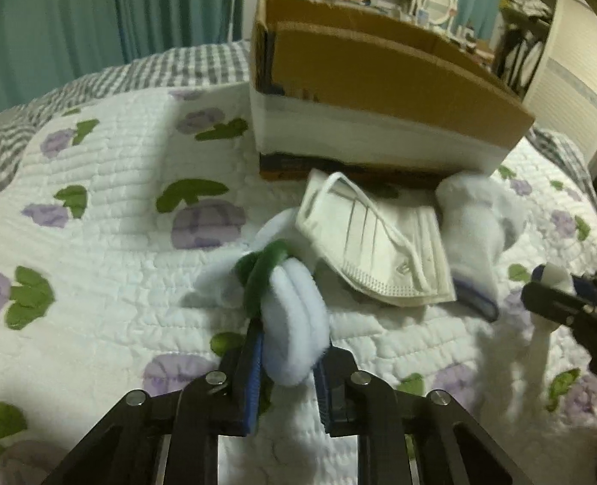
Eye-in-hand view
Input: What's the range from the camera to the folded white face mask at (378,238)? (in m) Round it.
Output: 0.15 metres
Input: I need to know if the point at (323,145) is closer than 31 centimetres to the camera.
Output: Yes
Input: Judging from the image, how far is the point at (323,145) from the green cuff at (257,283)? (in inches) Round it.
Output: 4 inches
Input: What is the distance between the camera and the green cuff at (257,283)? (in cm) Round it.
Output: 11 centimetres
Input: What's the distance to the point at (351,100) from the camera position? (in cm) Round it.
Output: 13 centimetres
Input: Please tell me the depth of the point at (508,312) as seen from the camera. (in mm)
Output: 147 millimetres
